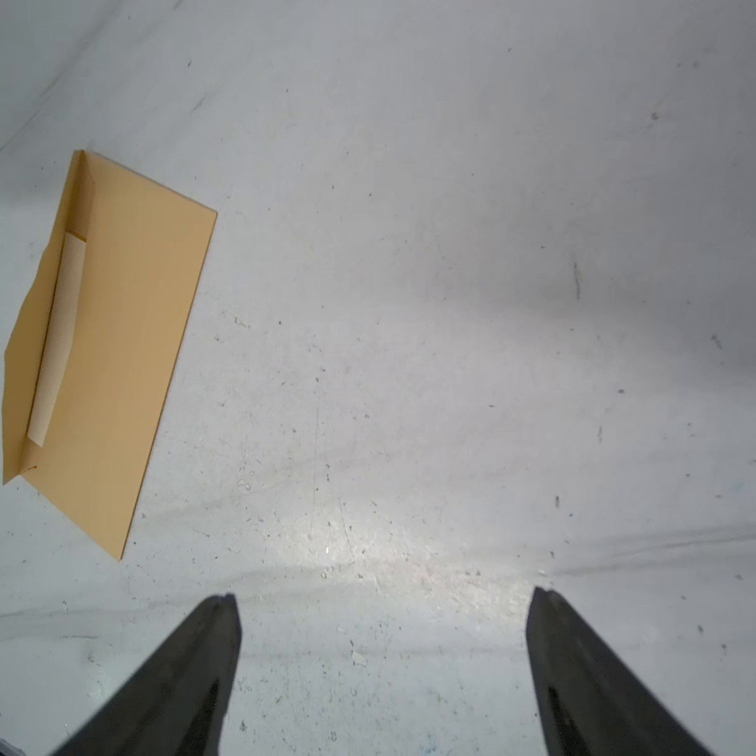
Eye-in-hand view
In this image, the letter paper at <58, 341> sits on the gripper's left.
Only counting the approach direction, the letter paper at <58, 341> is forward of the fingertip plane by 20 cm.
